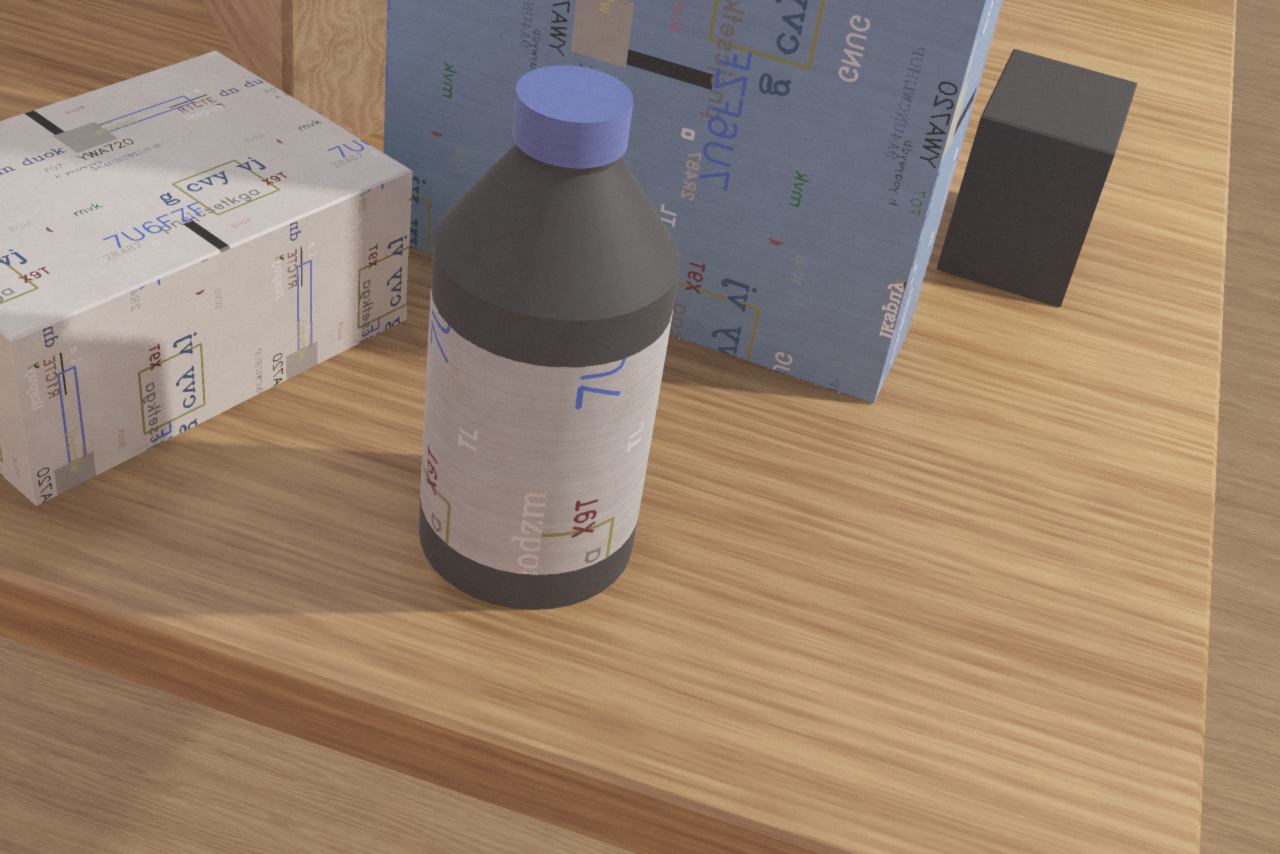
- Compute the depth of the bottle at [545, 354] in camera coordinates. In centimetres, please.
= 42.1
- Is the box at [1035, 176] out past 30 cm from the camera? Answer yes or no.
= yes
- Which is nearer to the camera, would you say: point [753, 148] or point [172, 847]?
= point [753, 148]
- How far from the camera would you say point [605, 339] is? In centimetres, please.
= 42.2
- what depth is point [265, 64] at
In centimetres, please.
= 67.3
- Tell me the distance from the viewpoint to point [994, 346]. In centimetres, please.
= 61.9
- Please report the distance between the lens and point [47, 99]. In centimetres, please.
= 67.2
